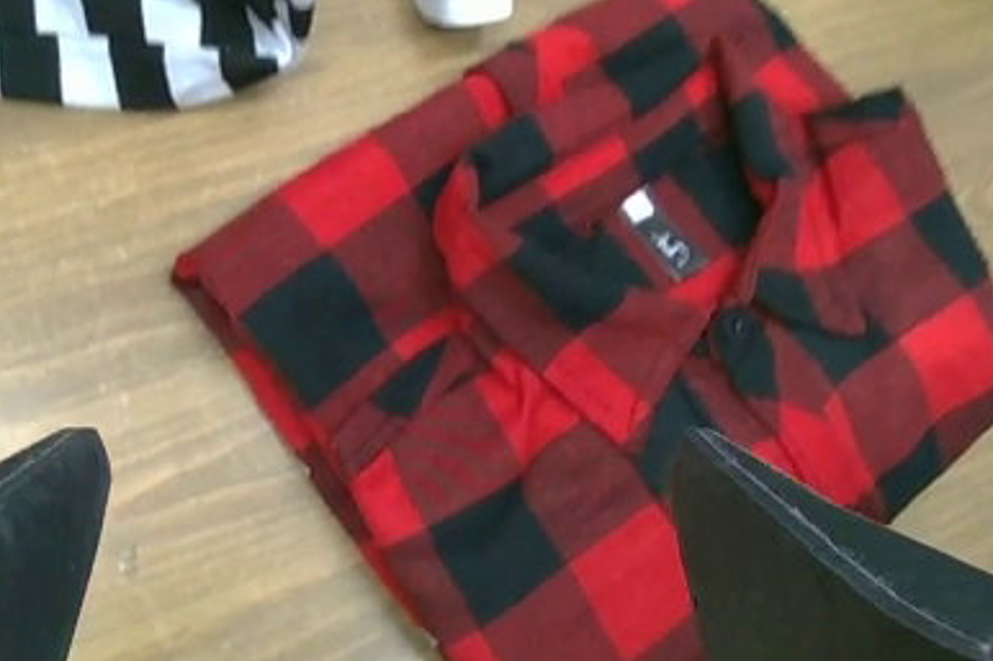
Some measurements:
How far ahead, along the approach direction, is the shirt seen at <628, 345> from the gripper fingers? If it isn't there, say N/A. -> 13.9cm
